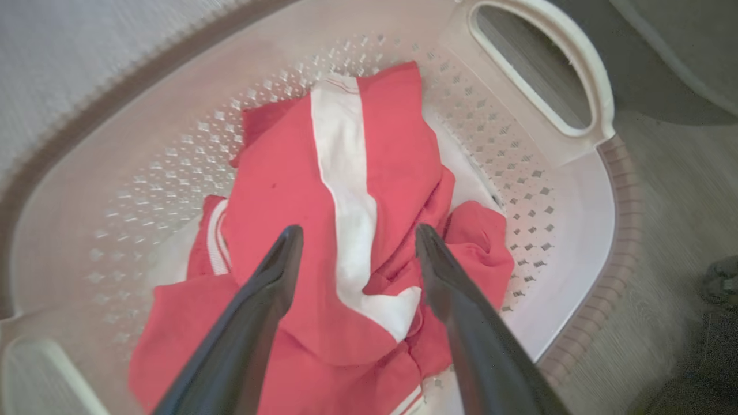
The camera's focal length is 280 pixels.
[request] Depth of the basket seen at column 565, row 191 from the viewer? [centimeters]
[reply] 17.1 centimetres
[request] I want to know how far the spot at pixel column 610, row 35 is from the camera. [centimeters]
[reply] 23.9 centimetres
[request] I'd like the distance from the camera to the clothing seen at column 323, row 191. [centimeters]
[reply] 15.6 centimetres
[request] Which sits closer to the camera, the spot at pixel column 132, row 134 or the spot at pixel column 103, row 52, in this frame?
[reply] the spot at pixel column 132, row 134
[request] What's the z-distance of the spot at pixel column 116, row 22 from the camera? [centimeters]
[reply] 30.3 centimetres
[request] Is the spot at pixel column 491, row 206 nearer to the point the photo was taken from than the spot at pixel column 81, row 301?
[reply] no
